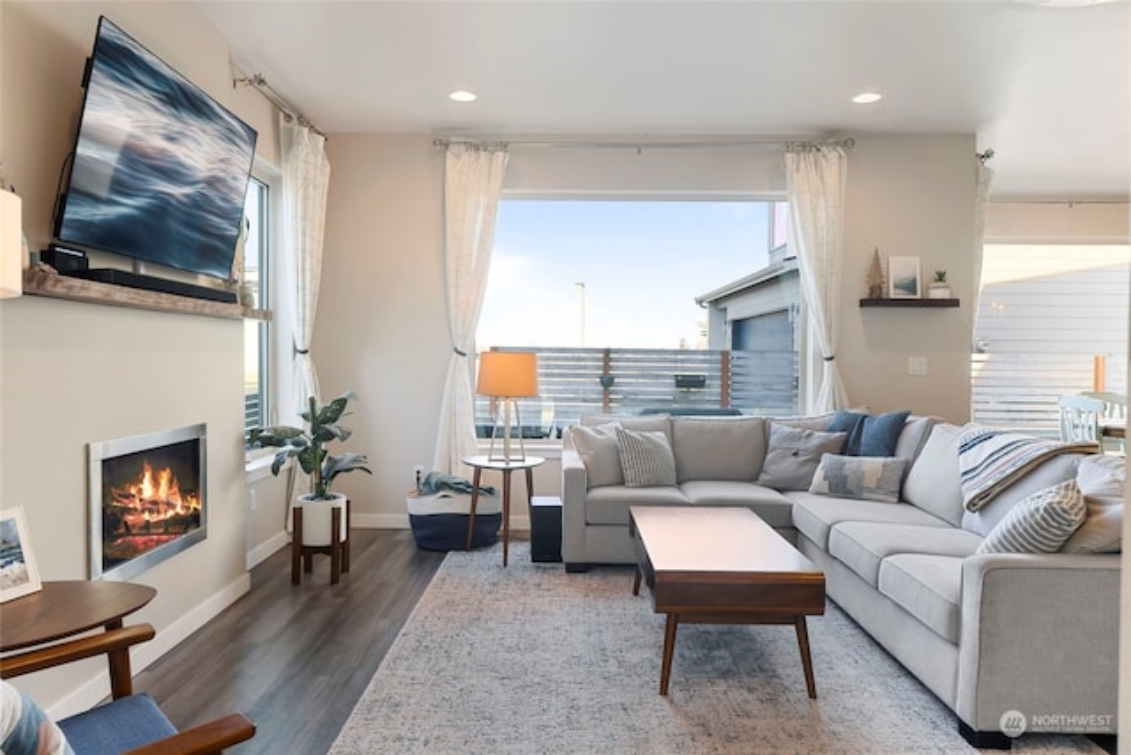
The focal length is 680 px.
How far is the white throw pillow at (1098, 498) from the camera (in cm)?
222.7
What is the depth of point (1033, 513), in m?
2.244
